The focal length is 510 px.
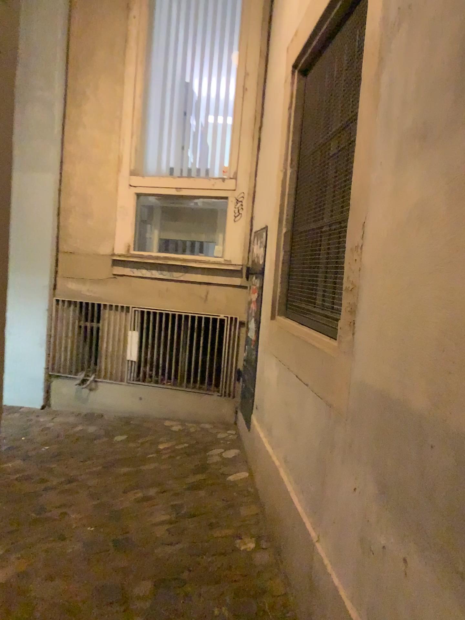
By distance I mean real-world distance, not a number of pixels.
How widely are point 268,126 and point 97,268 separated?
178 cm

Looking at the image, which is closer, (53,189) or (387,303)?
(387,303)

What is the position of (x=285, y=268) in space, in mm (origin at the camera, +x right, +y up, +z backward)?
(267, 169, -2514)

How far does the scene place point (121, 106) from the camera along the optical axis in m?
3.85

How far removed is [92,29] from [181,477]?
11.0 ft

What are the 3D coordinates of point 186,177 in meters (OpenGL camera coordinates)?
(-0.37, 1.04, -4.18)

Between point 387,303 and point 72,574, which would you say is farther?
point 72,574

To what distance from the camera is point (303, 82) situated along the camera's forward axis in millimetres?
2479

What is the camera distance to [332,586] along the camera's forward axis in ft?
4.70

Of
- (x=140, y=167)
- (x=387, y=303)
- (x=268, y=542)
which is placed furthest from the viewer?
(x=140, y=167)

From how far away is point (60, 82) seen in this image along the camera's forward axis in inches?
156

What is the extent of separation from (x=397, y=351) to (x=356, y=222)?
418 millimetres

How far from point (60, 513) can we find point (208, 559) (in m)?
0.76

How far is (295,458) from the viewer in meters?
1.94

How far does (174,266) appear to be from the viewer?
3.80 m

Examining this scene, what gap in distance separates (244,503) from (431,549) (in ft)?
5.51

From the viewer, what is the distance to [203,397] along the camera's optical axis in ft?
12.6

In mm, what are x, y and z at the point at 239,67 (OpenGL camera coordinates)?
(57, 1651, -3576)

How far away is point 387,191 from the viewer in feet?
4.06

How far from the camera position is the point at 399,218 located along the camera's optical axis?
1162 mm

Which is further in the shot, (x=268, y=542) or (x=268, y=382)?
(x=268, y=382)

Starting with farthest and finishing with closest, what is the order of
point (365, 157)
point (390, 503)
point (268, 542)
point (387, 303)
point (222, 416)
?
point (222, 416) > point (268, 542) > point (365, 157) > point (387, 303) > point (390, 503)

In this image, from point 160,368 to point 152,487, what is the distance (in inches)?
52.0
